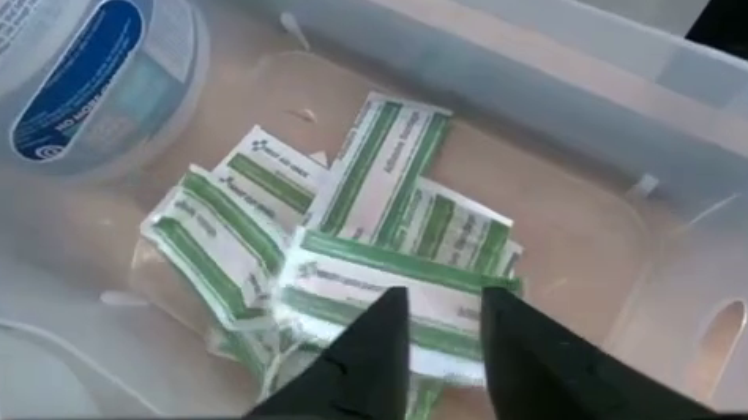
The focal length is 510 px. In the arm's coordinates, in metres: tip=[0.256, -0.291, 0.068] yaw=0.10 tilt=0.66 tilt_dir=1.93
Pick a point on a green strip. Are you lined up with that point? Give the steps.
Green strip: at (286, 191)
Spot straight below the gripper: (470, 322)
Gap right in the picture ≈ -0.066 m
Gap up in the picture ≈ 0.049 m
Picture right, in the arm's axes = (cos(yaw), sin(yaw)) = (cos(0.10), sin(0.10)) = (0.995, 0.100)
Picture up, in the arm's axes = (-sin(yaw), cos(yaw)) = (-0.100, 0.995)
Move = gap right × picture right + gap up × picture up = -0.066 × (0.995, 0.100) + 0.049 × (-0.100, 0.995) = (-0.071, 0.042) m
Target = tip + move = (0.256, -0.291) + (-0.071, 0.042) = (0.185, -0.249) m
Distance to move = √((-0.071)² + 0.042²) = 0.082 m
Lined up (within 0.02 m)? 0.082 ≥ 0.02, so no
